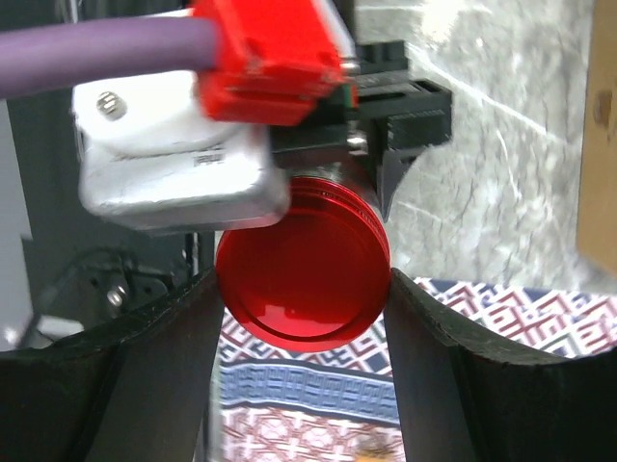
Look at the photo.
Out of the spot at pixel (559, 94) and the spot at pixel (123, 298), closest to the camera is the spot at pixel (559, 94).
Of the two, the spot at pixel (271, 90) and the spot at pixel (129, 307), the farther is the spot at pixel (129, 307).
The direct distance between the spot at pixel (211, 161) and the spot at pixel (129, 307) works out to 24.4 cm.
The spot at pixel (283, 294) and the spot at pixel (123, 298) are 19.2 cm apart.
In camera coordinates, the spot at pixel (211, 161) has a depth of 7.5 cm.
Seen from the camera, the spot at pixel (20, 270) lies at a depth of 28.4 cm.
